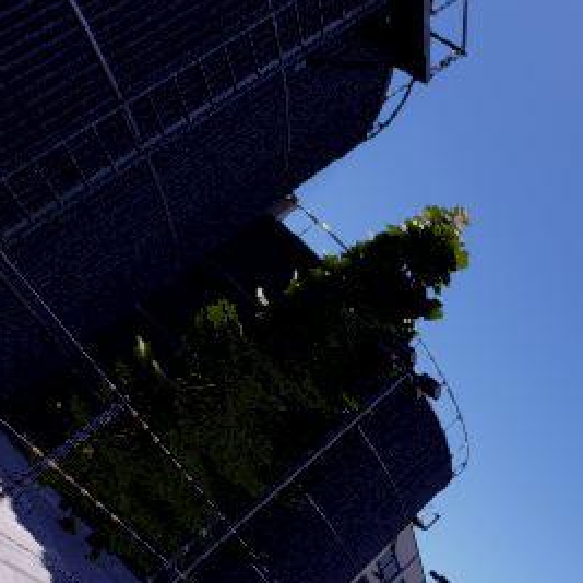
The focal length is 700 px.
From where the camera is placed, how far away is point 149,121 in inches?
510

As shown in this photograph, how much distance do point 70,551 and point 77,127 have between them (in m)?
10.4

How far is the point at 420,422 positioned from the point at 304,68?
1658 centimetres

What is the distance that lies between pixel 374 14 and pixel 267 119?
9.23 feet

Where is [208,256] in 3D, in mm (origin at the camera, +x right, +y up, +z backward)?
(-2876, 1053, -27952)

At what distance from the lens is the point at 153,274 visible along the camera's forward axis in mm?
16369

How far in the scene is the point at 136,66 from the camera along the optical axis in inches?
485

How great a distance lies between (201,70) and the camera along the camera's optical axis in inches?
497

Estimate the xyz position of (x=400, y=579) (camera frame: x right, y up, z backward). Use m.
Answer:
(10.35, -27.54, -62.30)

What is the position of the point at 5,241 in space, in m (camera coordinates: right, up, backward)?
(-4.24, 0.61, -11.96)

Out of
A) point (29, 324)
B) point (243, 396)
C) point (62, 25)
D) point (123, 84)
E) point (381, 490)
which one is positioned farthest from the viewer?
point (381, 490)

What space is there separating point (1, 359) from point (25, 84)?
5464 millimetres

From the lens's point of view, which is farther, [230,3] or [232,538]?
[232,538]

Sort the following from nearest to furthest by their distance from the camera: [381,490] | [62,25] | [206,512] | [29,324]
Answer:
[62,25], [29,324], [206,512], [381,490]

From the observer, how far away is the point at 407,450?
27316mm

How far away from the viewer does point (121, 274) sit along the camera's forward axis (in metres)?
15.2

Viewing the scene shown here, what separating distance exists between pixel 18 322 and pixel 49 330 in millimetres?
1024

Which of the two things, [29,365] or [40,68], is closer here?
[40,68]

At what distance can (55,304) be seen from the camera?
14.3 m

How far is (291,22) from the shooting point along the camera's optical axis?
542 inches

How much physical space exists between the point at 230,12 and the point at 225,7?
0.37ft

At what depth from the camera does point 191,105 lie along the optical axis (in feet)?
43.8

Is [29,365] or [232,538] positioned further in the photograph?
[232,538]
